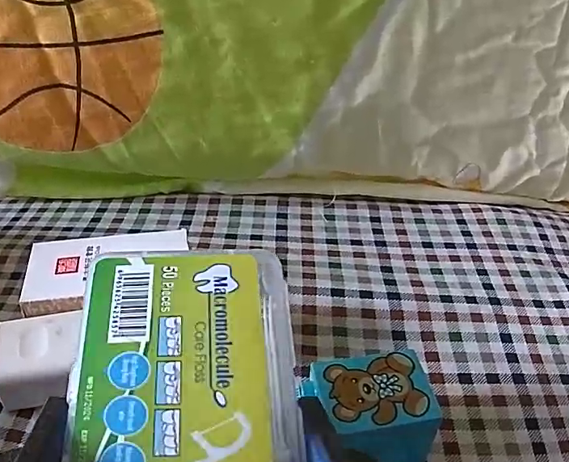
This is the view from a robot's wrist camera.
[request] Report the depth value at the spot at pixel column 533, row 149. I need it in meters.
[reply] 0.285 m.
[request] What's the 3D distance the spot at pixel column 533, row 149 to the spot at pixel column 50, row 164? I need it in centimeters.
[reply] 29.7 cm.
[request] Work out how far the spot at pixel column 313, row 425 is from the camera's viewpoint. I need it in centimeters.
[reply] 10.0 cm.
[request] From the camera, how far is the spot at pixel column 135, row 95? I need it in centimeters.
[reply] 23.8 cm.
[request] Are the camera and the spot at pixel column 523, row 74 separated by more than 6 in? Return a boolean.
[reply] True
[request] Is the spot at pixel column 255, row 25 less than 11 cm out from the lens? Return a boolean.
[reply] False
